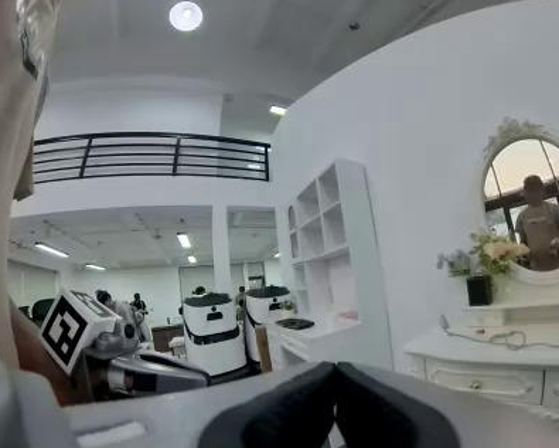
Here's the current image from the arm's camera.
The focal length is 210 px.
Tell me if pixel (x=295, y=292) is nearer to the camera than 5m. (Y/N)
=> Y
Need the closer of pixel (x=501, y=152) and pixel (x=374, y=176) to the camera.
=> Closer: pixel (x=501, y=152)
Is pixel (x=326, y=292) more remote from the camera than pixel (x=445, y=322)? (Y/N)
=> Y
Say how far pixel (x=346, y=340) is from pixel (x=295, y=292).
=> It comes to 1.120m.
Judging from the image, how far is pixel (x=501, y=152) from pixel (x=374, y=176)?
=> The distance is about 0.887m.
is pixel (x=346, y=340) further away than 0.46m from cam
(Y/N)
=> Y
